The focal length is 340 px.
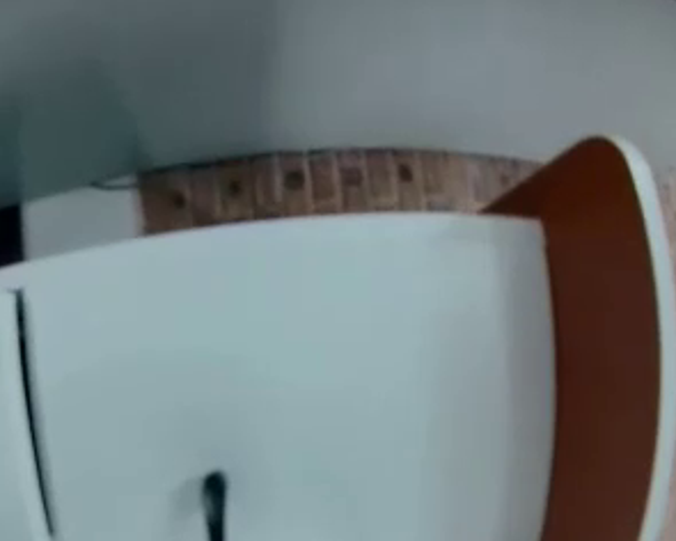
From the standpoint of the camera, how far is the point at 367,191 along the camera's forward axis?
0.757 metres

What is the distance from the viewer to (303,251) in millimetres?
155

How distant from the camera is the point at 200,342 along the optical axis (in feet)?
0.439

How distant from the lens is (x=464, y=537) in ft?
0.458

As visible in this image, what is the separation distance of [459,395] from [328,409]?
0.061 metres

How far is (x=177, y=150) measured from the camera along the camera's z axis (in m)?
0.582

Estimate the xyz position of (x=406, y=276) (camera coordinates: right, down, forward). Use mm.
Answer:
(30, 2, 162)

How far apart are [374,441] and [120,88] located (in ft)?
1.567

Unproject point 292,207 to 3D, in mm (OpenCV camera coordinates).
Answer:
(-88, -128, 720)

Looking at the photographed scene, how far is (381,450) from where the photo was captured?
13.9cm

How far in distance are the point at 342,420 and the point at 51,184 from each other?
2.383 ft

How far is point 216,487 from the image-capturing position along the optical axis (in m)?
0.110

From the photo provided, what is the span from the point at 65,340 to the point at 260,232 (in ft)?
0.334

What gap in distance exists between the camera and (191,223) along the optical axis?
67.4 cm

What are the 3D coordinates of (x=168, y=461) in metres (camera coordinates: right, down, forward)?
(-0.067, 0.078, 0.115)

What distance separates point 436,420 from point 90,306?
164mm

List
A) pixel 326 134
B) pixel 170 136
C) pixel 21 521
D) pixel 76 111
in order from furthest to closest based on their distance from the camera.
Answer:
pixel 326 134, pixel 170 136, pixel 76 111, pixel 21 521

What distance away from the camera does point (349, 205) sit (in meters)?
0.745

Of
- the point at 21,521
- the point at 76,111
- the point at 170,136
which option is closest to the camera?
the point at 21,521

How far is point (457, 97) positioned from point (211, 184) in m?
0.461

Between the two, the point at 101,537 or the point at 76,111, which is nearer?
the point at 101,537

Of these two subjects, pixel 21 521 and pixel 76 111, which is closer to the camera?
pixel 21 521

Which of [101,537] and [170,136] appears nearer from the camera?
[101,537]
